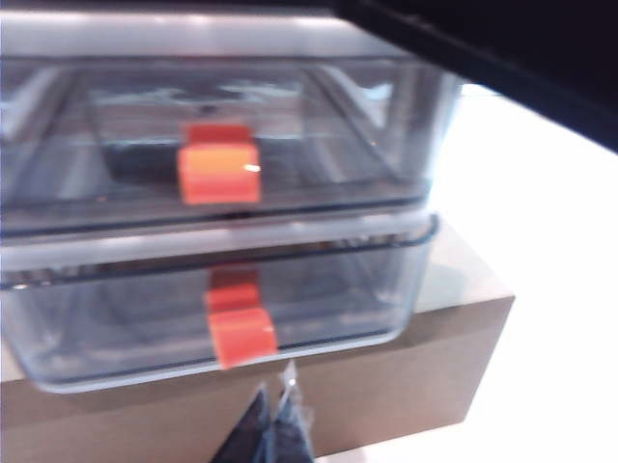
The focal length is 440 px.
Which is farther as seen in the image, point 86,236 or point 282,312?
point 282,312

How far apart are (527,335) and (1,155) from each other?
11.73 inches

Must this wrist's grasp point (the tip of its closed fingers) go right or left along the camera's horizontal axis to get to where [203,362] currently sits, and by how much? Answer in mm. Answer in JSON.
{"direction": "left", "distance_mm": 30}

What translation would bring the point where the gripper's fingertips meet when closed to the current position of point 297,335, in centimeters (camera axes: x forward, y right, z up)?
(5.4, 0.3, 0.3)

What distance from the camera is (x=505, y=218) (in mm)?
413

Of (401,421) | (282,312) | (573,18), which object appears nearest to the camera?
(573,18)

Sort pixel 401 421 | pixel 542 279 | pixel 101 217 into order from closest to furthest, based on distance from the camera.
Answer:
1. pixel 101 217
2. pixel 401 421
3. pixel 542 279

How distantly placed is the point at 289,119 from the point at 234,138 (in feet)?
0.049

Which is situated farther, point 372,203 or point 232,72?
point 372,203

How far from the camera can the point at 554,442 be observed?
23.0 centimetres

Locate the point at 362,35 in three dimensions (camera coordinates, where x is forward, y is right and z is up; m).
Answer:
(0.101, 0.010, 0.045)

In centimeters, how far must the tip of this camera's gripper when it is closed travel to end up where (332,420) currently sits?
11.5

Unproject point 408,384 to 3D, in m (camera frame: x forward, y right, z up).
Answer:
(0.197, 0.041, -0.068)

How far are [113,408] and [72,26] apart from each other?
0.437 ft

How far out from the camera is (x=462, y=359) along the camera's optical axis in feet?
0.642

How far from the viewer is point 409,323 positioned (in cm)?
17.4

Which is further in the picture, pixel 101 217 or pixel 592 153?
pixel 592 153

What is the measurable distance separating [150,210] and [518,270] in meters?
0.312

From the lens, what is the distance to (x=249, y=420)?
84mm

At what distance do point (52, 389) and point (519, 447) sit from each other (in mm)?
216

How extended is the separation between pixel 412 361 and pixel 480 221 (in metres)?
0.255

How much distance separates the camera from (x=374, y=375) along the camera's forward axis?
0.187m

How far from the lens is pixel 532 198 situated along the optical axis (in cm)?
45.0

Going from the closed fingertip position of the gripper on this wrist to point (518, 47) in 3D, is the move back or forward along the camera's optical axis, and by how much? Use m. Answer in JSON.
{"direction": "back", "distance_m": 0.021}

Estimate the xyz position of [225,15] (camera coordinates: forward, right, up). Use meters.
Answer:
(0.094, -0.019, 0.046)

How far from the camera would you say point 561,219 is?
0.418 m

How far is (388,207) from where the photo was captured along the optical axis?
0.430 ft
